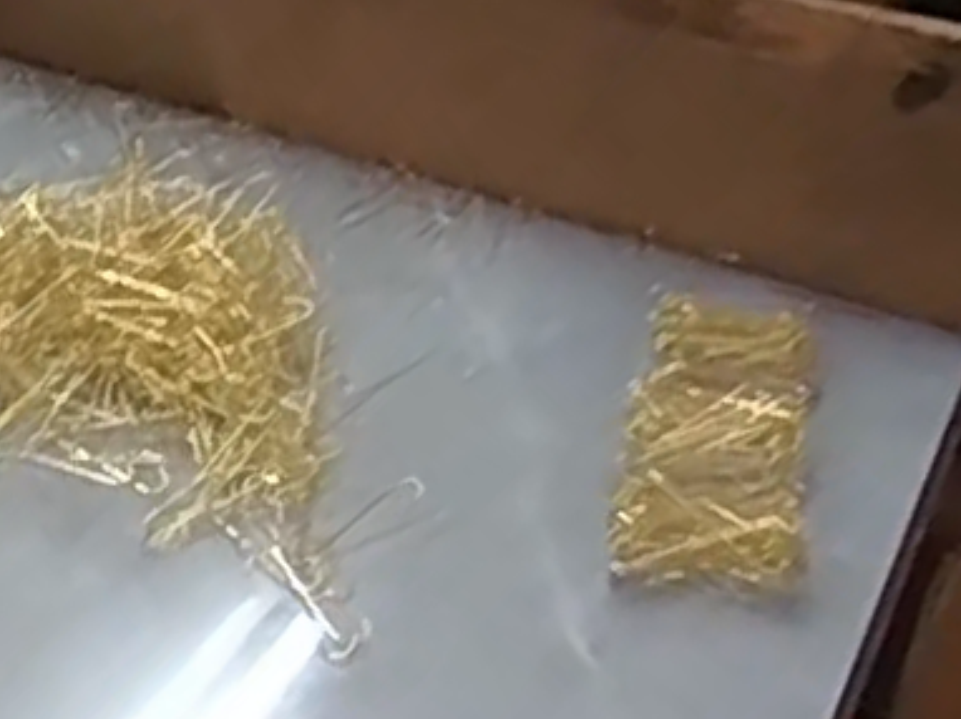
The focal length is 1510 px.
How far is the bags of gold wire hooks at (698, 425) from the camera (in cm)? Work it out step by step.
Opposite edges: (710, 299), (710, 586)
True span ≈ 12.0 cm
Span in the image = 586 - 299 = 287 px
Distance = focal length × true span / span in the image = 1510 × 12.0 / 287 = 63.1 cm
